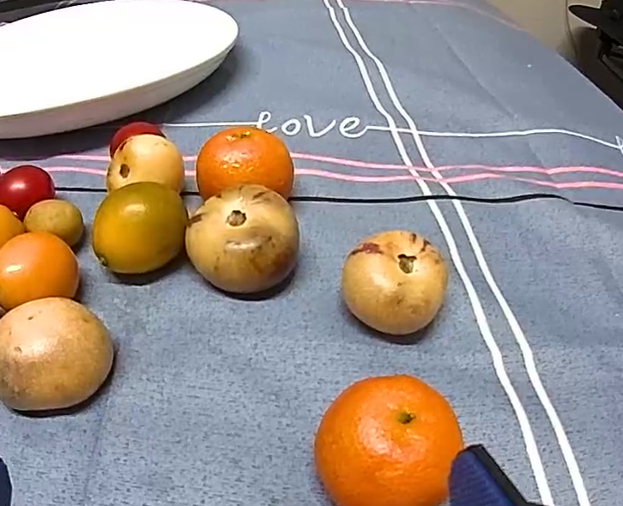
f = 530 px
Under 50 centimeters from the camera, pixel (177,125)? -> yes
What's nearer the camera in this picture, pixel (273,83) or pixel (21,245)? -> pixel (21,245)
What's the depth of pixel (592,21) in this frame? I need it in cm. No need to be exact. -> roughly 101 centimeters
